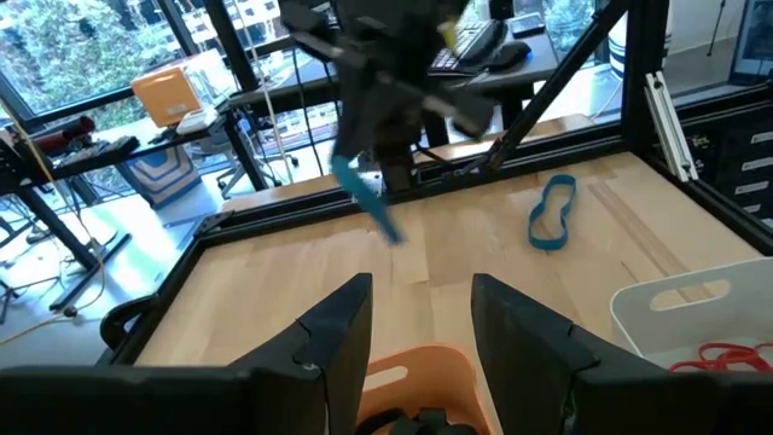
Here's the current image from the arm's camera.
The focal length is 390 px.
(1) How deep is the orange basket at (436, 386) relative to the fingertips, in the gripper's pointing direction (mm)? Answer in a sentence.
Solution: The axial distance from the jaws to the orange basket at (436, 386) is 145mm.
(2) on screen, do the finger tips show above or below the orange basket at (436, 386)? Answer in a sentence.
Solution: In the picture, the finger tips are above the orange basket at (436, 386).
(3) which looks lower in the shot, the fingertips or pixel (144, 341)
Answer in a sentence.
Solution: In the shot, pixel (144, 341) appears lower than the fingertips.
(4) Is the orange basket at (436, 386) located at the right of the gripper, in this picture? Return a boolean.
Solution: True
